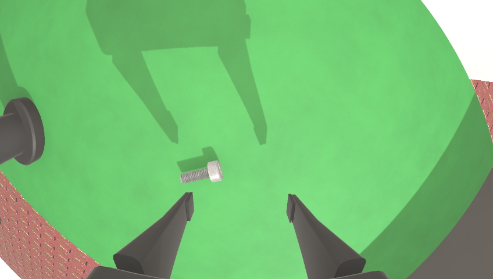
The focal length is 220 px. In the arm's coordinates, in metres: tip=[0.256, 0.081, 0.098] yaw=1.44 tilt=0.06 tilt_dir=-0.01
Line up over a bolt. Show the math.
Bolt: pixel (205, 173)
Going straight down, the gripper lands at: (240, 176)
Gap right in the picture ≈ -0.031 m
Gap up in the picture ≈ 0.008 m
Picture right, in the arm's axes = (cos(yaw), sin(yaw)) = (cos(1.44), sin(1.44)) = (0.130, 0.991)
Picture up, in the arm's axes = (-sin(yaw), cos(yaw)) = (-0.991, 0.130)
Move = gap right · picture right + gap up · picture up = -0.031 · (0.130, 0.991) + 0.008 · (-0.991, 0.130) = (-0.012, -0.030) m
Goal = tip + move = (0.256, 0.081) + (-0.012, -0.030) = (0.244, 0.051) m
Length of the move = √((-0.012)² + (-0.030)²) = 0.032 m
Lined up before the move (within 0.02 m)? 0.032 ≥ 0.02, so no
